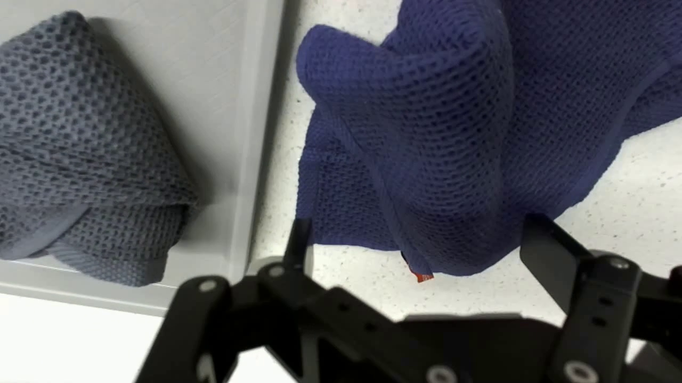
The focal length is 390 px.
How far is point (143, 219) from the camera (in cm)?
22.3
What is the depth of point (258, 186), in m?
0.250
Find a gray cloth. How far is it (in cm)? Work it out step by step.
Position in the image: (98, 196)
Opposite edges: (98, 43), (98, 278)
Span in the image = 278 - 43 = 235 px
True span ~ 13.0 cm
Distance from the camera = focal length * true span / span in the image = 390 * 13.0 / 235 = 21.6 cm
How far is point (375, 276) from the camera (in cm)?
31.4
